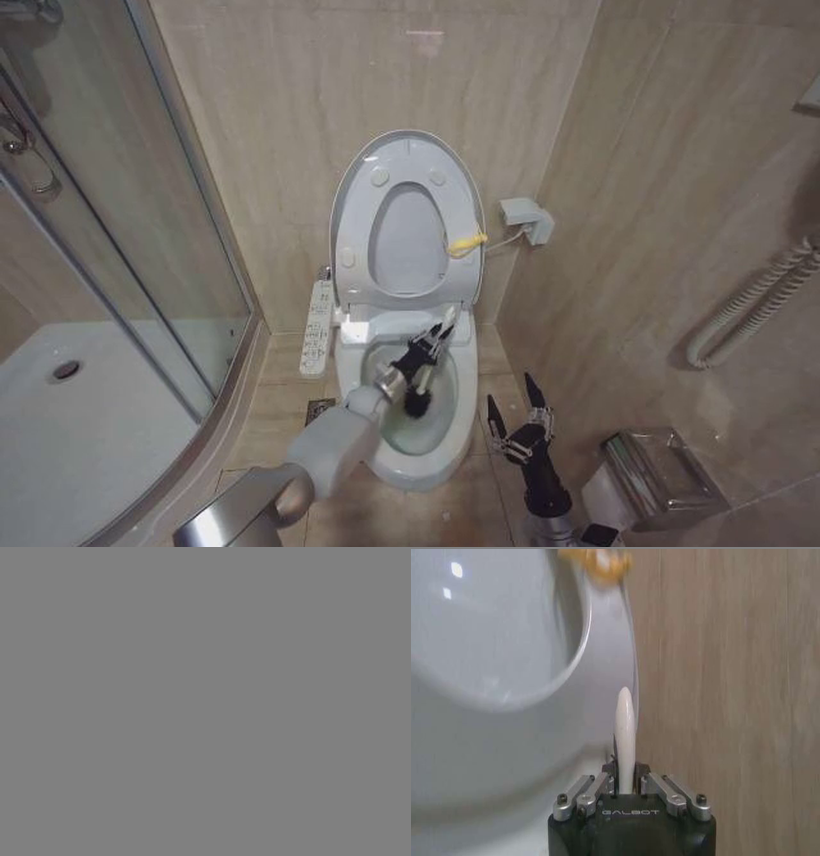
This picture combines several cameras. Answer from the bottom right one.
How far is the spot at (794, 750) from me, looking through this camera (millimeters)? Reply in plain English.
Measured from the camera, the spot at (794, 750) is 362 mm away.
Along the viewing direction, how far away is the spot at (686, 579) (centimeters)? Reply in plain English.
The spot at (686, 579) has a depth from the camera of 51.9 cm.
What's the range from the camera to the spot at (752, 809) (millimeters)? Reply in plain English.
The estimated depth of the spot at (752, 809) from the camera is 396 mm.
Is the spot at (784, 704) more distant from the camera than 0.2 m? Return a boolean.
true
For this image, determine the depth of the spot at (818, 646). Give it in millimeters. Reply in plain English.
The spot at (818, 646) appears at a camera distance of 352 mm.
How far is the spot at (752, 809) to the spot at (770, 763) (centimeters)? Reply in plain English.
distance from the spot at (752, 809) to the spot at (770, 763) is roughly 7.5 cm
